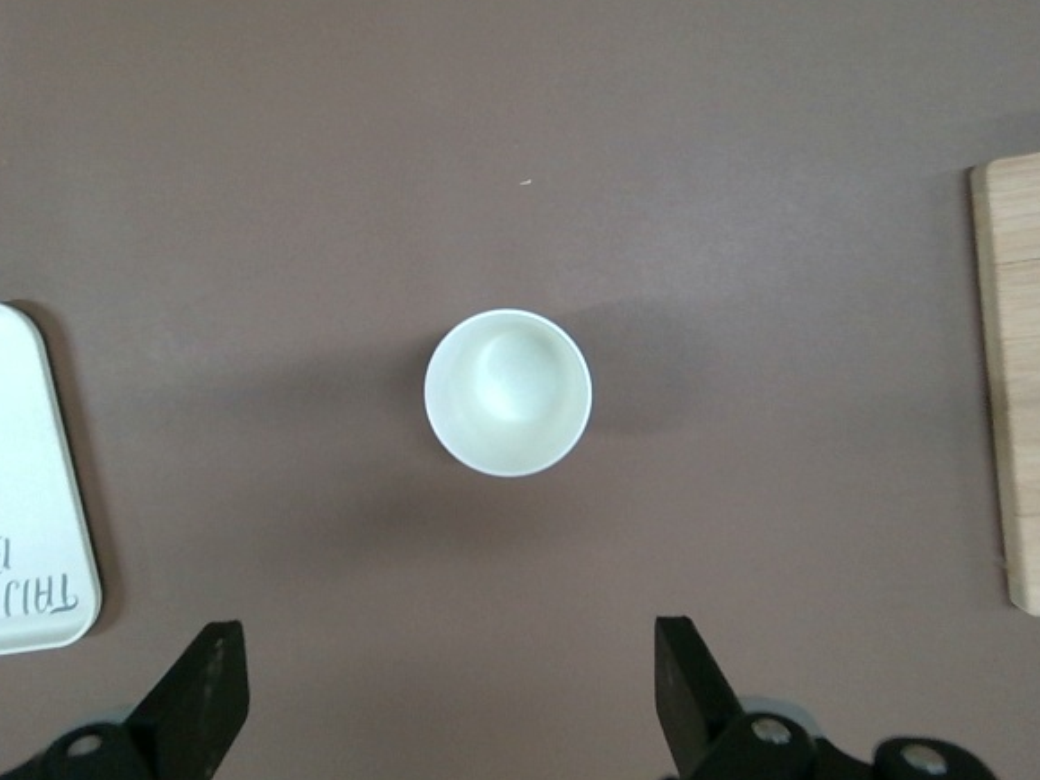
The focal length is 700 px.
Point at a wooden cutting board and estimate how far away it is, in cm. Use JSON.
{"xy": [1019, 190], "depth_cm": 34.3}
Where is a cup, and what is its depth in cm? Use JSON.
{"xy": [510, 375], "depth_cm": 39.5}
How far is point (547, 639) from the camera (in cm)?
40.8
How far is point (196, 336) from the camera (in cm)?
41.7
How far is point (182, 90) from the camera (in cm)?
40.3
